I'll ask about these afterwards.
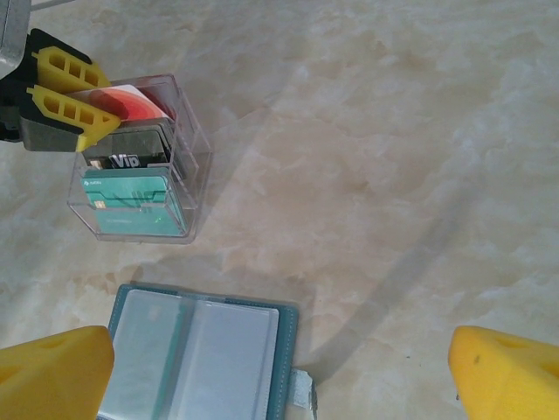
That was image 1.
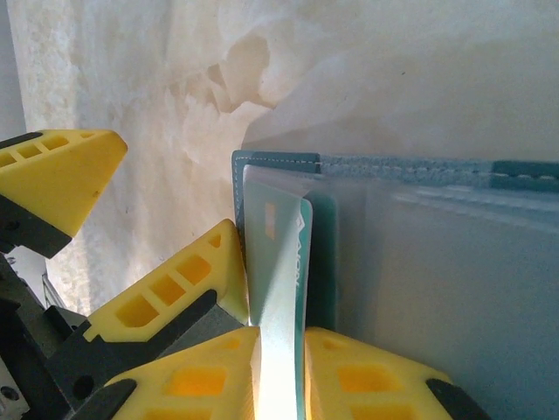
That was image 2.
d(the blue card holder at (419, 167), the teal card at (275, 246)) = 0.049 metres
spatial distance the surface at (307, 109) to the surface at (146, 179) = 0.138 metres
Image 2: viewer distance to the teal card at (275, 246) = 0.110 metres
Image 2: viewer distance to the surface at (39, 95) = 0.401 metres
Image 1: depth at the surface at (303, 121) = 0.316 metres
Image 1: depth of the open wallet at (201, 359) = 0.249 metres
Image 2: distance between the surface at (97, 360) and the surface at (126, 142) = 0.167 metres
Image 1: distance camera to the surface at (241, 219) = 0.294 metres
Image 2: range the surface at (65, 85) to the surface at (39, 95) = 0.119 metres
